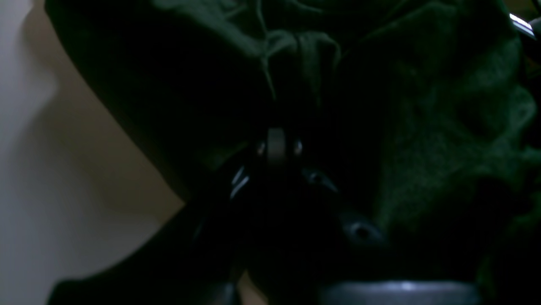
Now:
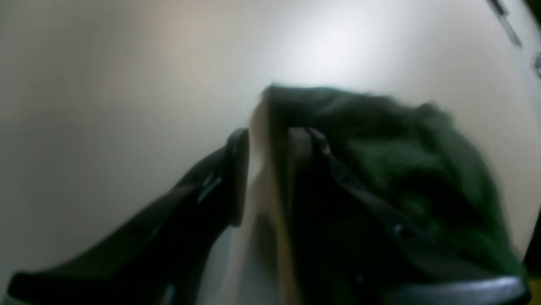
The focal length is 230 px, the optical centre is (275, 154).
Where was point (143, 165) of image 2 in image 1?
out of view
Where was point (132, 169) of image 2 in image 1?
out of view
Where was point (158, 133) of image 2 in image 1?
out of view
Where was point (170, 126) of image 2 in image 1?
out of view
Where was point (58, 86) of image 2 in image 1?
out of view
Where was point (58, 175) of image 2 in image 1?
out of view
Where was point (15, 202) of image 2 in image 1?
out of view
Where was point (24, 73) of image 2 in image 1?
out of view
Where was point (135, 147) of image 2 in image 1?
out of view
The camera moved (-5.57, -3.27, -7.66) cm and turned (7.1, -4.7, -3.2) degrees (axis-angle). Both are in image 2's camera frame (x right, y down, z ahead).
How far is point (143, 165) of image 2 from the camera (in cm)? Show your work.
Same point in image 1: out of view, so can't triangulate
Depth by eye: about 13.4 cm
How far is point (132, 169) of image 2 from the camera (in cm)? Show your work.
Same point in image 1: out of view, so can't triangulate
Depth by eye: about 13.1 cm
